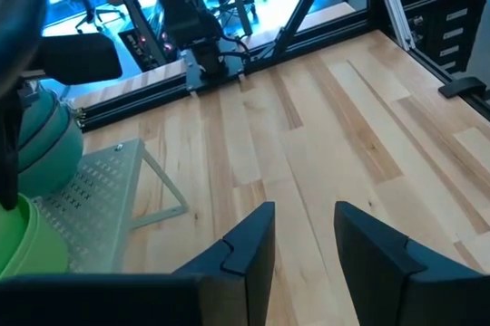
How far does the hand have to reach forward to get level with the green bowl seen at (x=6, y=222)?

about 7.0 cm

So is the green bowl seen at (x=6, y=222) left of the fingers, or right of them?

left

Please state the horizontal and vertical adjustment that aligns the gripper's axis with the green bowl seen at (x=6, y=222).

19.0 cm to the left; 4.5 cm down

